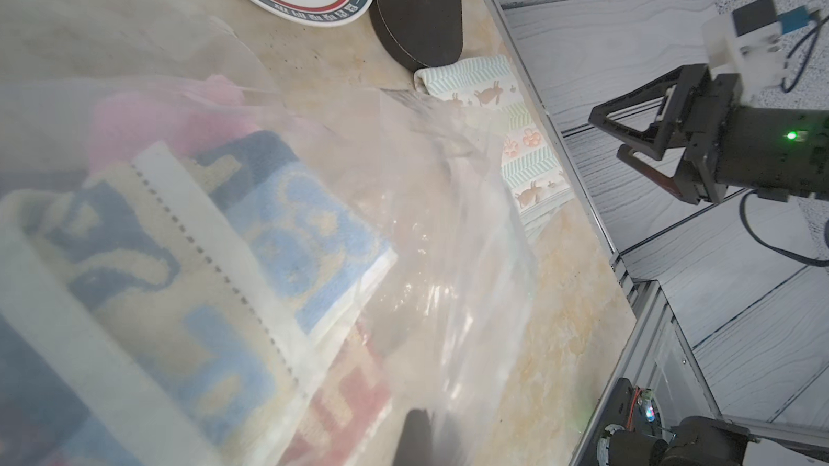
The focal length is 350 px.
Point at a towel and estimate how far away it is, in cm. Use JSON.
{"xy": [478, 84], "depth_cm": 42.4}
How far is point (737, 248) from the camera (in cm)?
53.9
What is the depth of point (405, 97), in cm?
35.3
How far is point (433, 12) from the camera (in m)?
0.401
